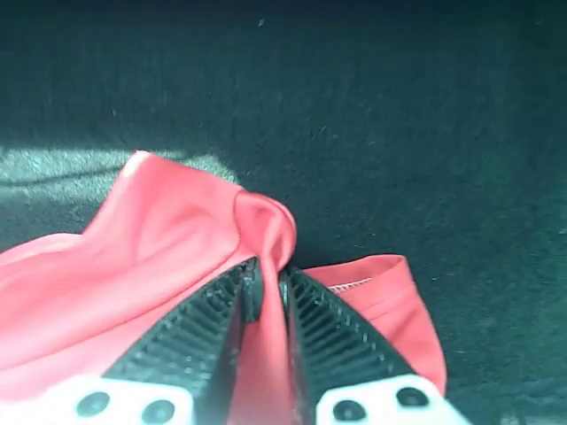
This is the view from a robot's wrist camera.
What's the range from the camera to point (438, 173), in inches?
8.2
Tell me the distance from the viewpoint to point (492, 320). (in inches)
8.2
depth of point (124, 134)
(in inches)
8.7
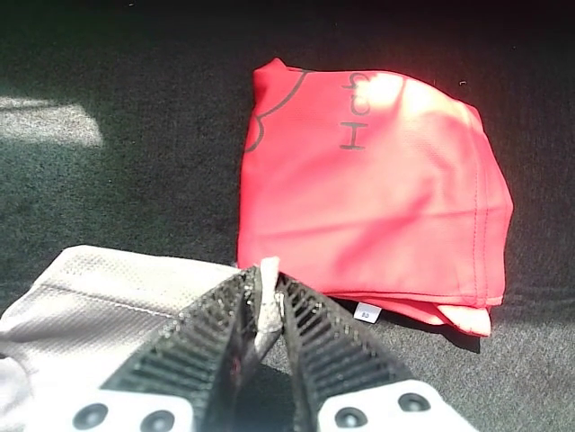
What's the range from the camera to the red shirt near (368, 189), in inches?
9.4
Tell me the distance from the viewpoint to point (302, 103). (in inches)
9.7
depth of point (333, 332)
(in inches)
4.0
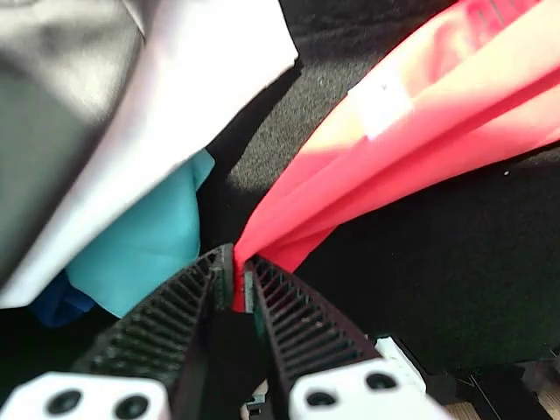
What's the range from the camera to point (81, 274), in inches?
8.4
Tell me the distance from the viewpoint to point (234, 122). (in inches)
8.5
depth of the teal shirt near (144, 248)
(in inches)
8.2
